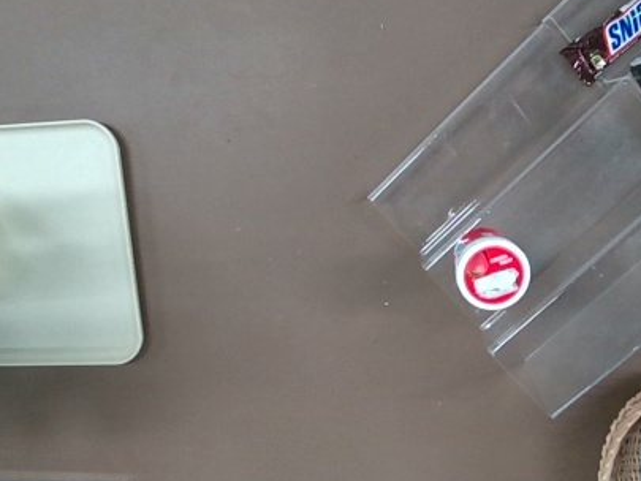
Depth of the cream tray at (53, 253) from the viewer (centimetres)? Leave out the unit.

66.0

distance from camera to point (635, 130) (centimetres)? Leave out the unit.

55.1

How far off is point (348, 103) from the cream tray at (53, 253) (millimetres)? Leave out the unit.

333

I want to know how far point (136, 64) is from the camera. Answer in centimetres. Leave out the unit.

61.5

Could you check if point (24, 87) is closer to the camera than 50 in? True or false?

true

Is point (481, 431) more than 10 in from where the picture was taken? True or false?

true

